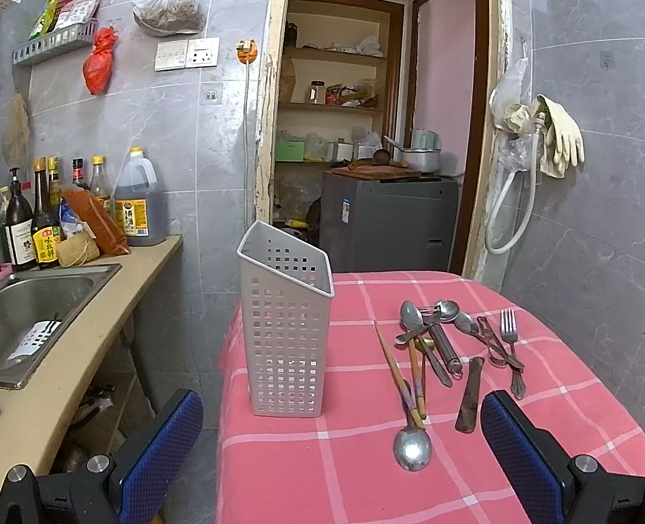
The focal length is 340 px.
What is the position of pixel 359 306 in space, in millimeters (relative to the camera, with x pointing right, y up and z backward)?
(58, -70, -528)

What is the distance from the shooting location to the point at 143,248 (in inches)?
30.06

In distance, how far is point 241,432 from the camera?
0.922 feet

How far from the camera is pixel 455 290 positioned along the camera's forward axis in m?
0.580

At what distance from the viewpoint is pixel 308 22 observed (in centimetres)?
186.0

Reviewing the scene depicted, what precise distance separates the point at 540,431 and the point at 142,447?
0.355 feet

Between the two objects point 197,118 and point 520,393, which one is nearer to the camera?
point 520,393

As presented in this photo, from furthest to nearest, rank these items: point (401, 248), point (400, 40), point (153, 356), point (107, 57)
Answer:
point (400, 40), point (401, 248), point (153, 356), point (107, 57)

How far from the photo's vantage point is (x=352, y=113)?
2149 millimetres

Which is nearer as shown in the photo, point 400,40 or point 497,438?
point 497,438

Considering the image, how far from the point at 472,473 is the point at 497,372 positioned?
0.574 ft

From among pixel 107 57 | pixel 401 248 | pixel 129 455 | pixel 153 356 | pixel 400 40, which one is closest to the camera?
pixel 129 455

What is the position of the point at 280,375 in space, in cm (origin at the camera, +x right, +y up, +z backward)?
(-3.9, -10.0, -28.8)

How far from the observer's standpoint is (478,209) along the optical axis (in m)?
1.037

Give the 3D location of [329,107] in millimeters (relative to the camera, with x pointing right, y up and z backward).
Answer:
(36, 1017, -2054)

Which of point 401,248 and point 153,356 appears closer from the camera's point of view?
point 153,356

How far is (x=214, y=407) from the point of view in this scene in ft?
3.540

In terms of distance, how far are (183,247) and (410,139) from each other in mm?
1550

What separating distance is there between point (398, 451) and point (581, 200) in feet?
2.889

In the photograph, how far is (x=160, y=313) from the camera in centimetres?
93.5

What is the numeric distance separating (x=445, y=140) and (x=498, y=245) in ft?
2.436

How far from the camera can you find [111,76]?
68.8 cm

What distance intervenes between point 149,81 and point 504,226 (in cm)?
116.5
